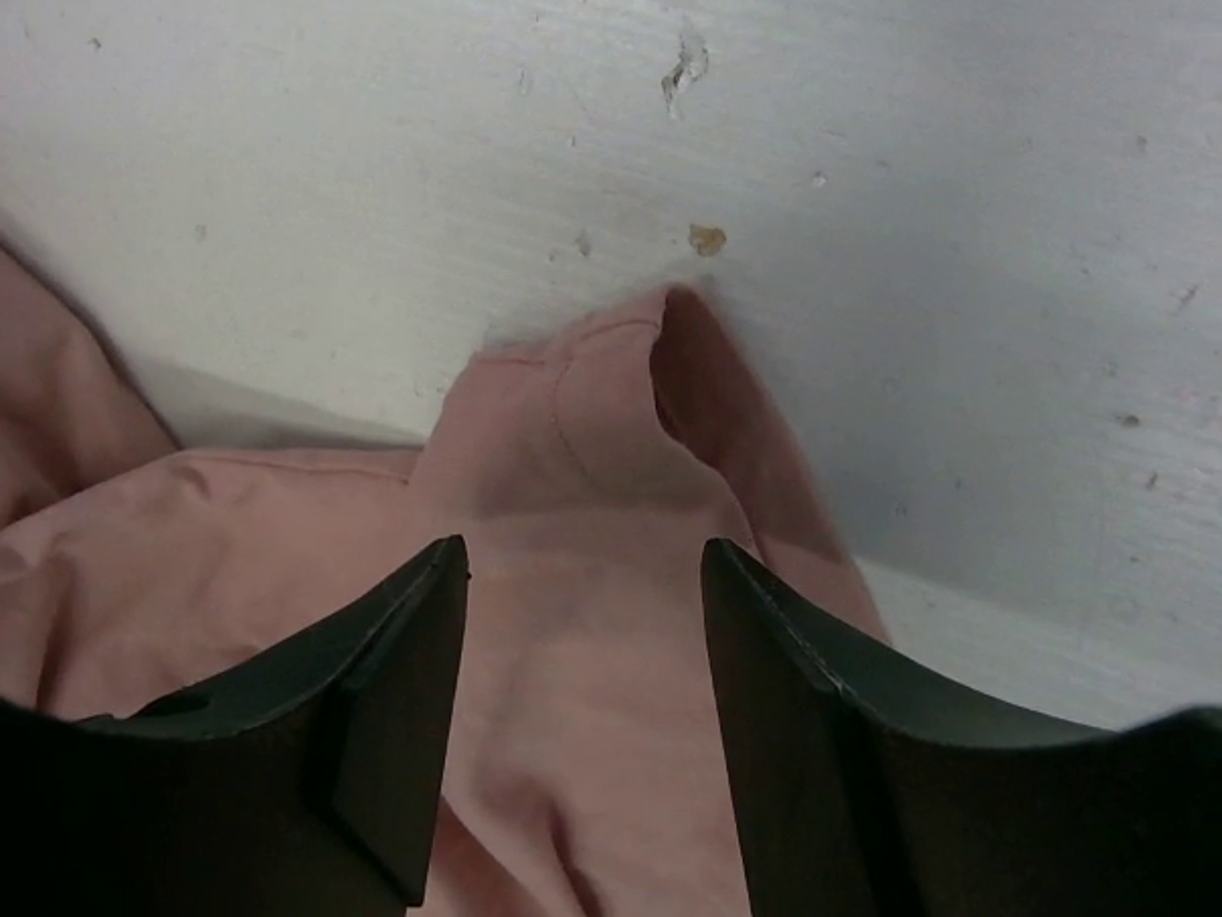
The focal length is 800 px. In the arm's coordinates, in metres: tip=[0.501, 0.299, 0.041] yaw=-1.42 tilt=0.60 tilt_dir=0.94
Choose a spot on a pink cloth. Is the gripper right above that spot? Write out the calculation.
Pink cloth: pixel (589, 454)
Where the gripper would land: (614, 508)
Gap right in the picture ≈ -0.003 m
Gap up in the picture ≈ 0.013 m
Picture right, in the arm's axes = (cos(yaw), sin(yaw)) = (cos(-1.42), sin(-1.42)) = (0.150, -0.989)
Picture up, in the arm's axes = (-sin(yaw), cos(yaw)) = (0.989, 0.150)
Move = gap right × picture right + gap up × picture up = -0.003 × (0.150, -0.989) + 0.013 × (0.989, 0.150) = (0.012, 0.005) m
Goal = tip + move = (0.501, 0.299) + (0.012, 0.005) = (0.513, 0.304) m
Distance to move = √(0.012² + 0.005²) = 0.013 m
Lined up (within 0.02 m)? 0.013 < 0.02, so yes
